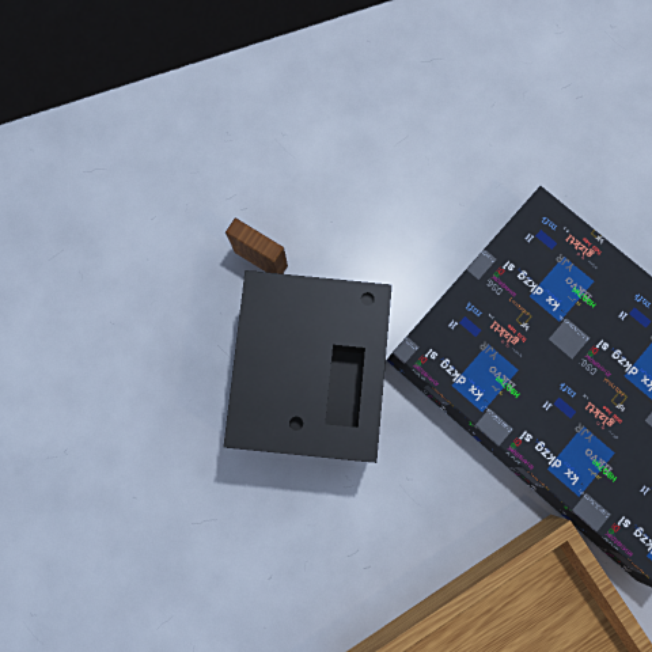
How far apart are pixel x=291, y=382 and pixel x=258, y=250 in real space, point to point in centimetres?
10 cm
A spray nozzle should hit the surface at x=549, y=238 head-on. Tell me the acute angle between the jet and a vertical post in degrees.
0 deg
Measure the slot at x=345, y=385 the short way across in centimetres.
2 cm
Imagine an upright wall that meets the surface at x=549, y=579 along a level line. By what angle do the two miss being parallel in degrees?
90 deg
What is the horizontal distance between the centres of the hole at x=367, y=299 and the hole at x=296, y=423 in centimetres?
9 cm
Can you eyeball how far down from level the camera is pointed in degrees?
81 deg
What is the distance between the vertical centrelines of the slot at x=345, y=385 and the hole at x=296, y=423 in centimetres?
4 cm
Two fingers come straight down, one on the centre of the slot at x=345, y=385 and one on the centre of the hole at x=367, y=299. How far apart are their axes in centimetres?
6 cm
